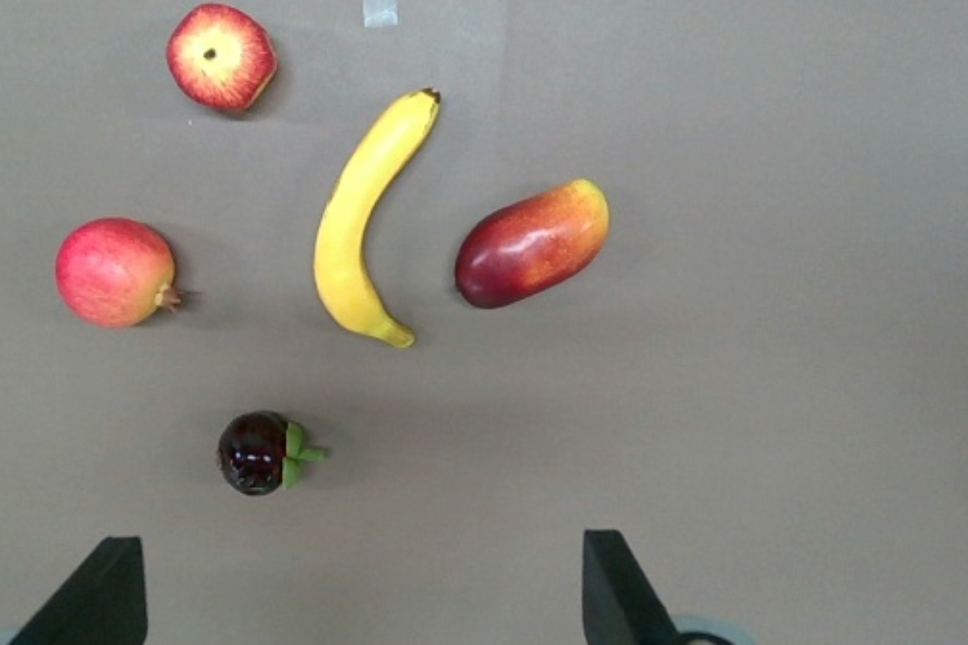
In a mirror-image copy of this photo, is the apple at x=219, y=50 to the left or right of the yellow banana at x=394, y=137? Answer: Right.
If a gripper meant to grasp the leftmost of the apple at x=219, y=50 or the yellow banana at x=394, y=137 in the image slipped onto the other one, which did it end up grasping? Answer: The yellow banana.
